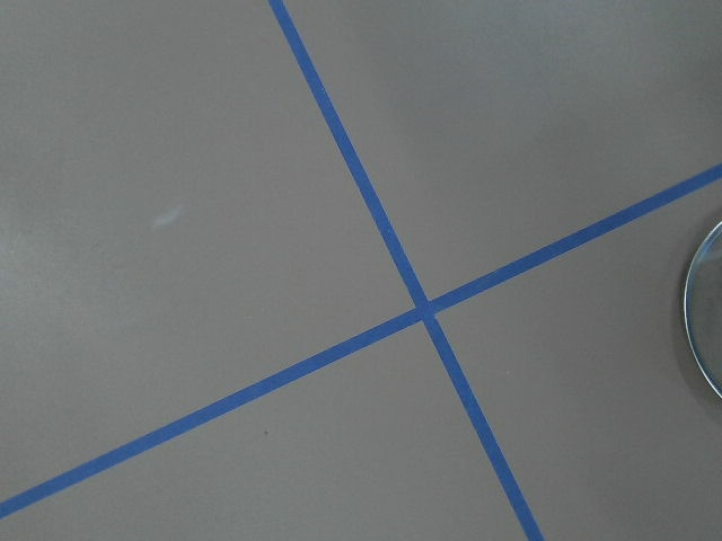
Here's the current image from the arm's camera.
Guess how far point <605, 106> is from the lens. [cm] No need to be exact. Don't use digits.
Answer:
Forty centimetres.
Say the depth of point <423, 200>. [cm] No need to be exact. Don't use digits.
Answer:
Thirty-nine centimetres.
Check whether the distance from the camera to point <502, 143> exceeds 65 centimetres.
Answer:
No.
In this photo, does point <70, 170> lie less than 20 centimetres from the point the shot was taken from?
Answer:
No.
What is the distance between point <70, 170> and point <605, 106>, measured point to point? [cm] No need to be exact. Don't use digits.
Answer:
Forty-one centimetres.
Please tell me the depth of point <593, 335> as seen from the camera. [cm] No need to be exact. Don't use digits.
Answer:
Thirty-eight centimetres.
